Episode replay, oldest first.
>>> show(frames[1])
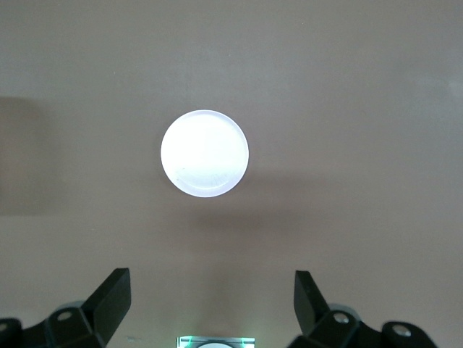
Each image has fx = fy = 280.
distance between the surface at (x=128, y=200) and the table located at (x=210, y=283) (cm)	27.4
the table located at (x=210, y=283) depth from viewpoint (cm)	66.8
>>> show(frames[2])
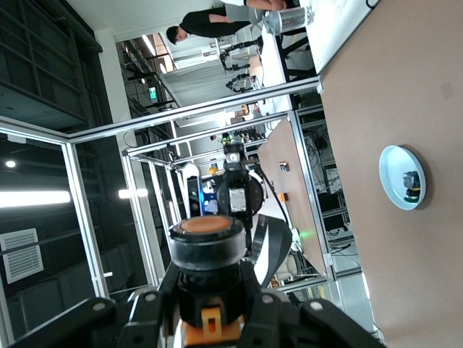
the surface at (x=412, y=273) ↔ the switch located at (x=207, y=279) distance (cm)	95.5
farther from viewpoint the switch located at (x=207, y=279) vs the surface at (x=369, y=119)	surface at (x=369, y=119)
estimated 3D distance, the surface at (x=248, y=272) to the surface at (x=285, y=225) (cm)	21.3
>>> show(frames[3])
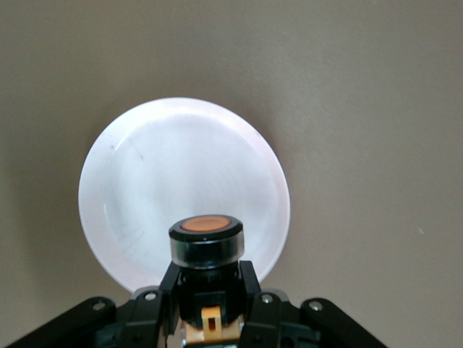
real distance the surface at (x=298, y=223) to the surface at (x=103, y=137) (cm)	18.6
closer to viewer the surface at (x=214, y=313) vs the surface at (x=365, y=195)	surface at (x=214, y=313)
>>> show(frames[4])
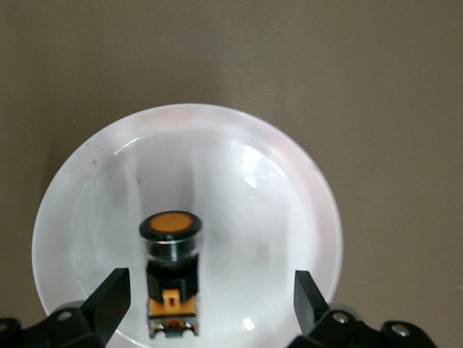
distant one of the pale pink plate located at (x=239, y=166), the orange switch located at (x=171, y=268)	pale pink plate
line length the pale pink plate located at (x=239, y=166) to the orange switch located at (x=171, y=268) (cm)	7.1
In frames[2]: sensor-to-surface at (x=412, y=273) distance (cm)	85.0
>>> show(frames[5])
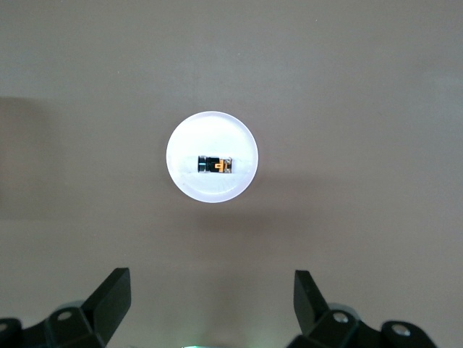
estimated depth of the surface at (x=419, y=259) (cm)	62.0
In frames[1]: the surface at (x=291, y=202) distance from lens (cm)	63.0
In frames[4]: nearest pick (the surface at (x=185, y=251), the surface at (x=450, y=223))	surface at (x=185, y=251)
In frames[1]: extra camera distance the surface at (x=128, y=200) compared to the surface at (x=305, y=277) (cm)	49.1
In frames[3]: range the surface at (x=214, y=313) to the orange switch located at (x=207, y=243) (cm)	3.0
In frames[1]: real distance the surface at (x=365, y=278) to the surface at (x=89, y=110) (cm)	73.4
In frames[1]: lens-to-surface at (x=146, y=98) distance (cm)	58.4
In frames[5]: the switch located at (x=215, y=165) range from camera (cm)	54.8
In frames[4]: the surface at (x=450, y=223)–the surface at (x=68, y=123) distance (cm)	27.3
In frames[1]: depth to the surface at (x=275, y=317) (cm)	68.8
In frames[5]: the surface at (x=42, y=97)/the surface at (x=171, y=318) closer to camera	surface at (x=42, y=97)
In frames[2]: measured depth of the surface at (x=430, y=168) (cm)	67.2
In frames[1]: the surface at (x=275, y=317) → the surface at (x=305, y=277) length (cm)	63.2
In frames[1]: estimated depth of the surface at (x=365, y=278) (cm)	66.8
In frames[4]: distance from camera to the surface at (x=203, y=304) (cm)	18.8
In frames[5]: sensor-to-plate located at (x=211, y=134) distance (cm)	56.4
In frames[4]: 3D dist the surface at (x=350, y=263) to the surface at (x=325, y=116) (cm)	10.7
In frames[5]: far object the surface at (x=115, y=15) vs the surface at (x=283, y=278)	surface at (x=283, y=278)
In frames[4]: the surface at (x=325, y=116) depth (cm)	18.4
